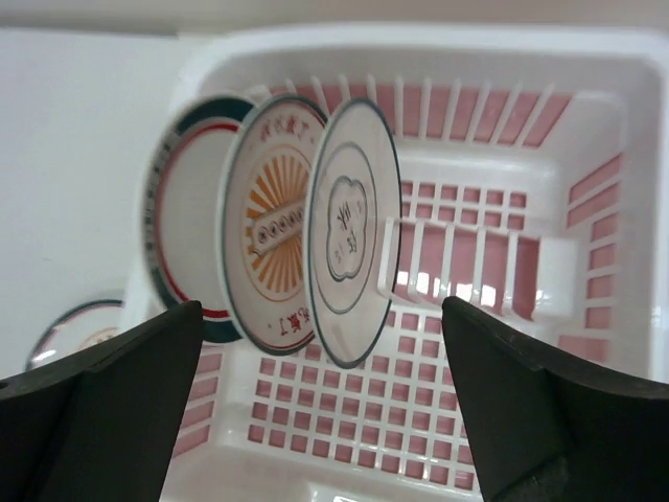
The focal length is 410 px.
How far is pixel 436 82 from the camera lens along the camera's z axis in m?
0.28

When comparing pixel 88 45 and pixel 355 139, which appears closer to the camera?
pixel 355 139

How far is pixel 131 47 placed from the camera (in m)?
0.47

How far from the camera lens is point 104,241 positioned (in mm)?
436

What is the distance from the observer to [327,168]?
0.24 m

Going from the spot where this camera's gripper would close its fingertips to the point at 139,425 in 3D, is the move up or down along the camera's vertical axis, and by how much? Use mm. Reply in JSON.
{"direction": "down", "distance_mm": 23}

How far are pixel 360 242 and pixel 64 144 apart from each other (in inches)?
15.03

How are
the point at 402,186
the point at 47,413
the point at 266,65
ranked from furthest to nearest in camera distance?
1. the point at 402,186
2. the point at 266,65
3. the point at 47,413

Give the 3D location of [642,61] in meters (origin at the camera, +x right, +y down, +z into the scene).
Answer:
(0.175, -0.110, 0.234)

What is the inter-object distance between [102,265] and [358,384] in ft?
0.96

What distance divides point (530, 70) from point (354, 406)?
0.28 m

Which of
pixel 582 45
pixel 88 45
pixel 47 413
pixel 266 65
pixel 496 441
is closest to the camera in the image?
pixel 47 413

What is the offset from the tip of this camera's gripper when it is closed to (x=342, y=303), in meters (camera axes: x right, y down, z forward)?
(0.009, 0.014, 0.131)

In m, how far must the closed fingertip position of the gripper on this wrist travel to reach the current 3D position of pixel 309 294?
0.07

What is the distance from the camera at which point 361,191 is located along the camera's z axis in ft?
0.98

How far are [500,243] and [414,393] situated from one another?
14.7 centimetres

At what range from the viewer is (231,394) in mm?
367

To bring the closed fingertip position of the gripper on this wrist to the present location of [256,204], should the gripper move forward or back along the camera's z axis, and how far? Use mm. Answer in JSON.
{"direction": "forward", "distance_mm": 116}

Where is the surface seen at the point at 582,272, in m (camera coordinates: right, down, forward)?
(0.174, 0.013, 0.290)

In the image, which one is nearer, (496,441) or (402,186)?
(496,441)

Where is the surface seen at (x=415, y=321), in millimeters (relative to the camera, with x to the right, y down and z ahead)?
(68, 58, 357)

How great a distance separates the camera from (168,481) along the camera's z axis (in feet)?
0.95

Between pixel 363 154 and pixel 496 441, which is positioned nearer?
pixel 496 441

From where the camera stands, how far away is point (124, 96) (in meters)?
0.46

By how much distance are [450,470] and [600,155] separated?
0.27 m

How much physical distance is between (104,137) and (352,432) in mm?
407

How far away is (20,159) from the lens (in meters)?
0.47
